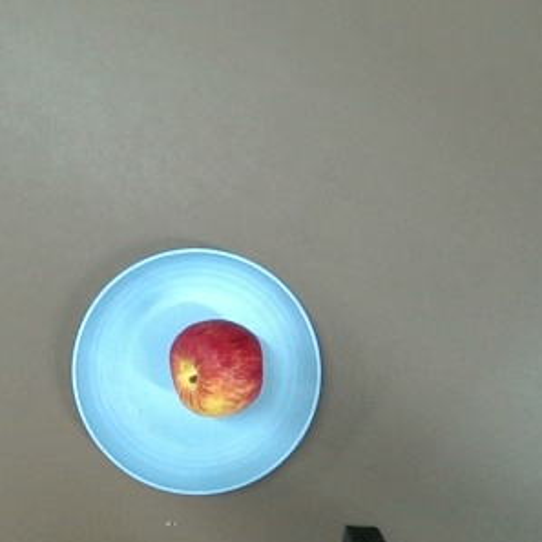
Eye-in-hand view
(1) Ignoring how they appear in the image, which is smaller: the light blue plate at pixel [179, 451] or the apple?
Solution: apple
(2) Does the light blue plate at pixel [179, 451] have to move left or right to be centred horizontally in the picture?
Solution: right
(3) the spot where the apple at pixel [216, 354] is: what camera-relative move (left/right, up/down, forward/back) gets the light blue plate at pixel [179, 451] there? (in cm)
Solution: right 2.6, up 8.6, back 7.0
